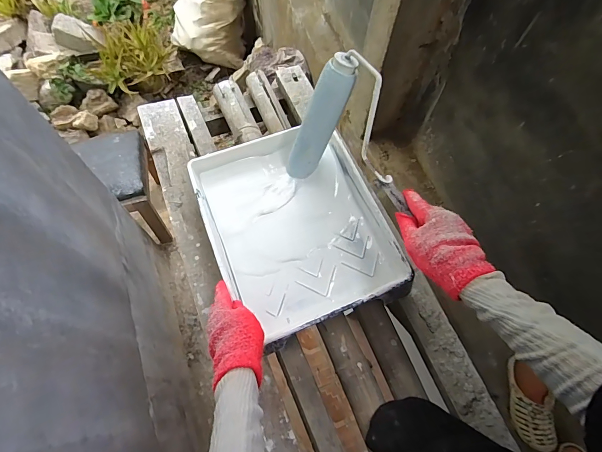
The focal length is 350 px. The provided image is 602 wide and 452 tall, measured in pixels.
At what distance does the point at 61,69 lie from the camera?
205.7cm

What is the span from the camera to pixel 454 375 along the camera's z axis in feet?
1.841

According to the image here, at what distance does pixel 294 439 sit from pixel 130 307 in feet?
2.485

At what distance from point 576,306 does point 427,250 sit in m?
0.640

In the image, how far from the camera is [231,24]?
7.468ft

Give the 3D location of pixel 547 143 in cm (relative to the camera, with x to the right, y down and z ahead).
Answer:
(54.8, -18.2, 77.9)

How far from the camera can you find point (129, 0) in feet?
7.153

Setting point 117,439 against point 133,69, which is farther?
point 133,69

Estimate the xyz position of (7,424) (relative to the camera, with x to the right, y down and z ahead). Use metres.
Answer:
(-0.388, 0.263, 0.465)

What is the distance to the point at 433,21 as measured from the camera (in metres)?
0.932

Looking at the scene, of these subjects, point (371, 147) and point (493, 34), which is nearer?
point (493, 34)

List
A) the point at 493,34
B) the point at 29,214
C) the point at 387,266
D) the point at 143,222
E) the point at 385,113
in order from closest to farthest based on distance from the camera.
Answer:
the point at 387,266
the point at 29,214
the point at 493,34
the point at 385,113
the point at 143,222

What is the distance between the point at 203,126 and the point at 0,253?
16.80 inches

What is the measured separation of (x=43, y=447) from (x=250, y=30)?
2.589 m

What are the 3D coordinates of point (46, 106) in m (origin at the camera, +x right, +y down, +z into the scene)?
(-1.532, -0.719, 2.117)

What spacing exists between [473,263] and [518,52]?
61.2 cm

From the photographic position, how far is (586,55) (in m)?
0.646

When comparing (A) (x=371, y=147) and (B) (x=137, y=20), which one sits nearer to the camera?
(A) (x=371, y=147)

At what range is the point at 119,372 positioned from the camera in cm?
83.8

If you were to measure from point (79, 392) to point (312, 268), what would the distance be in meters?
0.495

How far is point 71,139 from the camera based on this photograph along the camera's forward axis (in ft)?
6.856

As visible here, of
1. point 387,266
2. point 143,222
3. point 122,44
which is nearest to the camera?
point 387,266

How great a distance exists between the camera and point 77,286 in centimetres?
79.3
